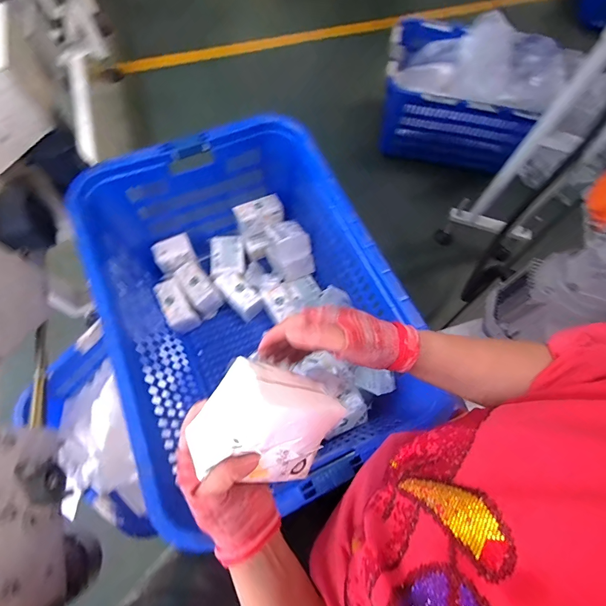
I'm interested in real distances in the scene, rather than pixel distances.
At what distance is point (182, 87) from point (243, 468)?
7.799 feet

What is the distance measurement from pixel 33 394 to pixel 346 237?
68.0cm

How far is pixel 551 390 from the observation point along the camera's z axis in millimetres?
276

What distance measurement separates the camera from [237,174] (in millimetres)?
838

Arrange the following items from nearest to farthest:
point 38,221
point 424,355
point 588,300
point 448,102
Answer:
1. point 424,355
2. point 588,300
3. point 38,221
4. point 448,102

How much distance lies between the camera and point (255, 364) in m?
0.291

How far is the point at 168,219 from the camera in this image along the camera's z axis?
872 millimetres

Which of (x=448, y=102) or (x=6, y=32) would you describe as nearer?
(x=6, y=32)

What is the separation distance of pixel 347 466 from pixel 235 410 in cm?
30.3

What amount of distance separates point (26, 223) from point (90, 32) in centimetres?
159.2

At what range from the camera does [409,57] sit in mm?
1668

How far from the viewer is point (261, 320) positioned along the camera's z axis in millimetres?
926

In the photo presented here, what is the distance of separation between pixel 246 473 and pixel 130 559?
0.872 metres

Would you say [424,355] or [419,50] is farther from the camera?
[419,50]

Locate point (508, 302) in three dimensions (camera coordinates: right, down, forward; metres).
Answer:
(0.369, 0.000, 0.603)

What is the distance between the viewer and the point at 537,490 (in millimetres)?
203

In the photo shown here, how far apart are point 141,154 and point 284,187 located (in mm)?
337

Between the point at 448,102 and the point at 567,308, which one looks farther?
the point at 448,102

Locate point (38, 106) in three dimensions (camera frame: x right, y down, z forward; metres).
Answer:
(-0.440, -0.327, 0.559)

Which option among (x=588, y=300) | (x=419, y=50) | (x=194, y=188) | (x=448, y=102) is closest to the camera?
(x=588, y=300)

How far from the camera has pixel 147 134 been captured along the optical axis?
6.651ft

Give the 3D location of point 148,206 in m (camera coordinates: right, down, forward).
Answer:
(-0.368, -0.229, 0.802)

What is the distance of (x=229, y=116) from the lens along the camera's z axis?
7.517 ft
